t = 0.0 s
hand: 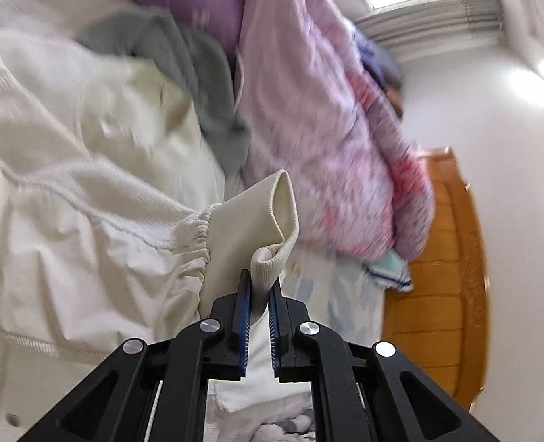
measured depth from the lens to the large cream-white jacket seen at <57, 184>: 150 millimetres
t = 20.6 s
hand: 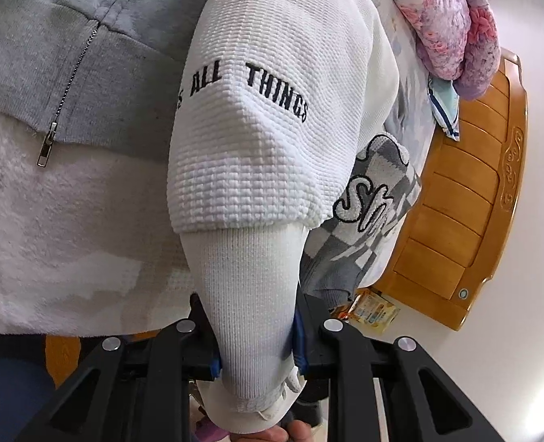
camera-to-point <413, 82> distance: 590 millimetres
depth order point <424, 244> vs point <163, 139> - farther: point <424, 244>
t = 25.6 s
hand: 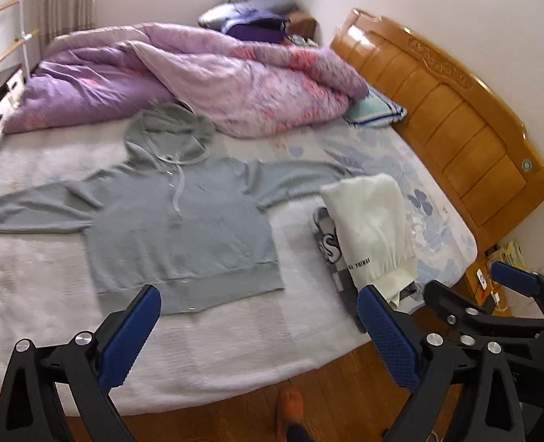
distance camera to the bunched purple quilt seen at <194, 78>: 721 millimetres
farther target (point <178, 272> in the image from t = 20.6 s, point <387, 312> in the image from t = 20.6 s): point <387, 312> in the image from t = 20.6 s
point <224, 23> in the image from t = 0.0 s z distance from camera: 275 millimetres
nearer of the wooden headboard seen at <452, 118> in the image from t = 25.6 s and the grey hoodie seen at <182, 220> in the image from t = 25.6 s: the grey hoodie
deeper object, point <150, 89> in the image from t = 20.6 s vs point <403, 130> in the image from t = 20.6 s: point <403, 130> in the image from t = 20.6 s
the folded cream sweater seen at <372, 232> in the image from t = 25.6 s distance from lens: 567 millimetres
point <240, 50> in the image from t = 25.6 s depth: 904 millimetres
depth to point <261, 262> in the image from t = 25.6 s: 558 millimetres
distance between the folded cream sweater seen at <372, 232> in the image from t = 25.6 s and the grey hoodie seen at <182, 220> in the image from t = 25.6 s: 458 millimetres
